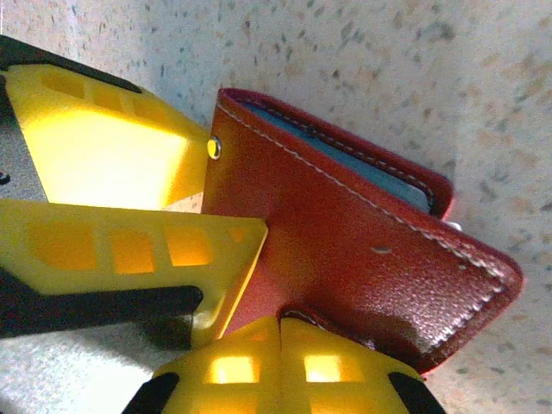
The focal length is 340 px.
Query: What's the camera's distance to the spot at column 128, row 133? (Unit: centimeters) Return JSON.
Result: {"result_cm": 9.5}
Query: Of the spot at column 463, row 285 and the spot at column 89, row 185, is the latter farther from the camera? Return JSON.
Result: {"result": true}
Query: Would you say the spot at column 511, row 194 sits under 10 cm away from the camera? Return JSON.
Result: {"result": true}
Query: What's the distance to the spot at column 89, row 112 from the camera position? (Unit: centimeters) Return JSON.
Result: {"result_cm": 8.7}
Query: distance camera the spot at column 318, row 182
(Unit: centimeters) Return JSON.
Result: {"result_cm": 7.9}
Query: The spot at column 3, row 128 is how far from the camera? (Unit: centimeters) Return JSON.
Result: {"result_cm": 8.2}
